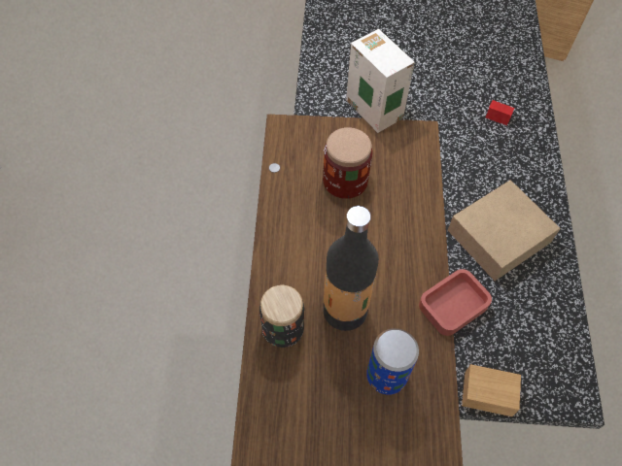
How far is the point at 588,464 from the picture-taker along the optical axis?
1.864m

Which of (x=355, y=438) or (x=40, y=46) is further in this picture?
(x=40, y=46)

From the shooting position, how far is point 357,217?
2.765 ft

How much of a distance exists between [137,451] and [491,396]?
1.227 meters

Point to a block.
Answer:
(500,113)

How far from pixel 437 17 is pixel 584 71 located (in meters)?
1.454

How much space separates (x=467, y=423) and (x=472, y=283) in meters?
0.953

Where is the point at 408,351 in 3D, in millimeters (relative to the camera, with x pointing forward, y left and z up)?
(938, -142, -173)

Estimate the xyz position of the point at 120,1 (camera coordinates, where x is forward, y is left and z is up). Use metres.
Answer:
(2.834, 0.831, 1.014)

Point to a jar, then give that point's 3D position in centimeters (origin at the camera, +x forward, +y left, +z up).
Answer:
(282,316), at (98.6, 4.4, -12.7)

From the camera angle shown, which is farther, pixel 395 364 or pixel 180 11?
pixel 180 11

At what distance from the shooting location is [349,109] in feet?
4.380

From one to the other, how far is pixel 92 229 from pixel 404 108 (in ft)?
4.455

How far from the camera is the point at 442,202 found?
1218 mm

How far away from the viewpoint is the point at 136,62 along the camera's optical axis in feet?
8.687

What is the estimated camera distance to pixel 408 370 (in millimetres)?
939

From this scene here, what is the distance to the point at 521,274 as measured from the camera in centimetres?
114.5

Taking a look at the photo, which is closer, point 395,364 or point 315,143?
point 395,364

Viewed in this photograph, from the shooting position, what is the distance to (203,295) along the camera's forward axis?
83.43 inches
